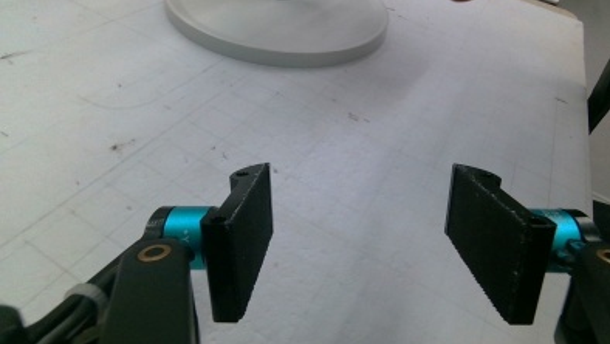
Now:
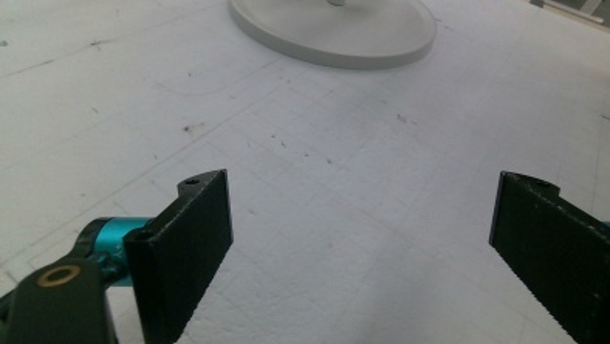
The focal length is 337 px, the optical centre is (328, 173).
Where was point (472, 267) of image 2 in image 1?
[429, 272]
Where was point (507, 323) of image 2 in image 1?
[465, 330]
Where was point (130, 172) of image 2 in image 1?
[47, 203]
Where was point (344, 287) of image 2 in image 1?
[291, 310]
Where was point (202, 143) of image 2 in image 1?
[132, 162]
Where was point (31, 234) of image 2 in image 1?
out of view
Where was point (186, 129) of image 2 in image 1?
[114, 148]
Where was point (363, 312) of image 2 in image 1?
[312, 336]
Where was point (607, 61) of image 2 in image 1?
[560, 42]
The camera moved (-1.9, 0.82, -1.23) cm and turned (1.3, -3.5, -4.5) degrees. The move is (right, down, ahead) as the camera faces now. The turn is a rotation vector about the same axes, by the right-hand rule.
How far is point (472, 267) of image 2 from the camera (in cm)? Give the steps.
Match in image 1: (429, 272)
Lens distortion: small
Corrected for the turn = (429, 272) rotated by (-1.3, 3.5, 4.5) degrees = (444, 291)
Parallax in x = 444 − 472 = -28 px
Pixels from centre = 444 − 328 = 116 px
Depth = (focal length × move right − pixels from centre × move ahead) ÷ parallax = (337 × (-1.9) − 116 × (-1.23)) ÷ (-28) = (-640.3 − (-142.68)) ÷ (-28) = -497.62 ÷ (-28) = 17.8 cm
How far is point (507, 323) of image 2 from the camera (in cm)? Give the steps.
Match in image 1: (465, 330)
Lens distortion: small
Corrected for the turn = (465, 330) rotated by (-1.3, 3.5, 4.5) degrees = (478, 355)
Parallax in y = 355 − 323 = 32 px
Pixels from centre = 355 − 173 = 182 px
Depth = (focal length × move down − pixels from centre × move ahead) ÷ parallax = (337 × 0.82 − 182 × (-1.23)) ÷ 32 = (276.34 − (-223.86)) ÷ 32 = 500.2 ÷ 32 = 15.6 cm
